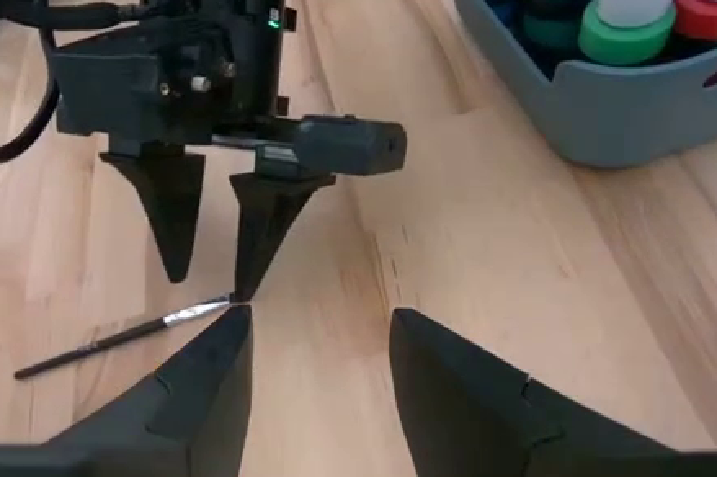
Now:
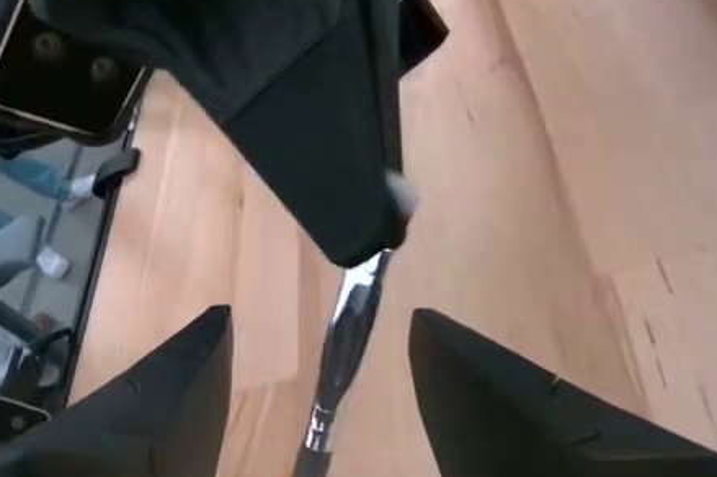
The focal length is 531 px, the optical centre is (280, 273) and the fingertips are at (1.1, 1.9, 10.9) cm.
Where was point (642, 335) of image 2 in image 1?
[390, 271]
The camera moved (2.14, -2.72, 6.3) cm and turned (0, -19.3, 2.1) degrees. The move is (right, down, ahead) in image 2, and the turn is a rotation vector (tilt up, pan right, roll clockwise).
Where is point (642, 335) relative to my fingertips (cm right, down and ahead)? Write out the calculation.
Match in image 1: (390, 271)
Lens distortion: small
Corrected for the turn = (390, 271) rotated by (0, 19.3, -2.1) degrees = (599, 262)
Disparity in y = 262 - 335 = -73 px
Pixels from centre = 262 - 273 = -11 px
Depth = (focal length * move down - pixels from centre * move ahead) / disparity = (531 * (-2.72) - (-11) * 6.3) / (-73) = (-1444.32 - (-69.3)) / (-73) = -1375.02 / (-73) = 18.8 cm
Right of the camera: about 13.0 cm
Down from the camera: about 2.2 cm
Offset = (right, down, depth) - fingertips = (13.0, 2.2, 18.8) - (1.1, 1.9, 10.9) = (11.9, 0.3, 7.9) cm
Would the fingertips close on that exact spot? no
